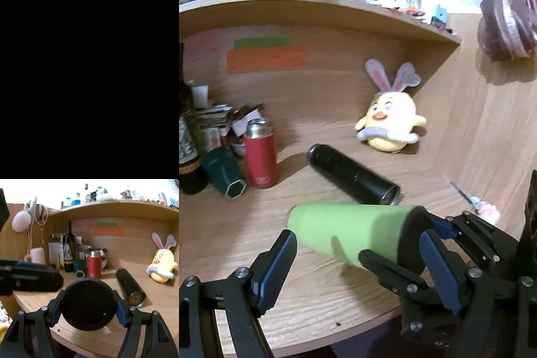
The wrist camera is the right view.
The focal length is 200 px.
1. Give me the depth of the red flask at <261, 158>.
32.2 cm
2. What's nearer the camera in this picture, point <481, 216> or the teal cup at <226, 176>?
the teal cup at <226, 176>
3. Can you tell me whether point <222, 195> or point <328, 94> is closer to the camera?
point <222, 195>
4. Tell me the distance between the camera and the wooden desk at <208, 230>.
24.2 cm
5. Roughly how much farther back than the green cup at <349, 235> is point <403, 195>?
23.4 cm
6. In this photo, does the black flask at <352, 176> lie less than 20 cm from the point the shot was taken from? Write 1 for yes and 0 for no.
0
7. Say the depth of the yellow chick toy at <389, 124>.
50.1 cm
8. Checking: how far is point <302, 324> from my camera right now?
16.6 cm
